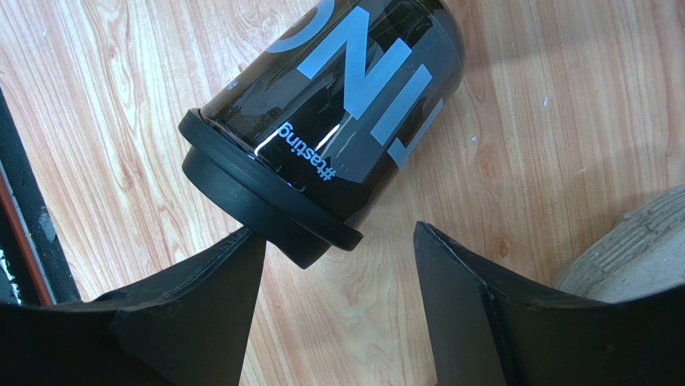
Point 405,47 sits 12.2 centimeters from the camera.
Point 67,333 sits 4.7 centimeters from the camera.
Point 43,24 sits 19.7 centimeters from the camera.
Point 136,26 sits 19.3 centimeters from the camera.
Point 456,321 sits 9.5 centimeters from the camera.
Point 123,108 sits 20.1 centimeters from the camera.
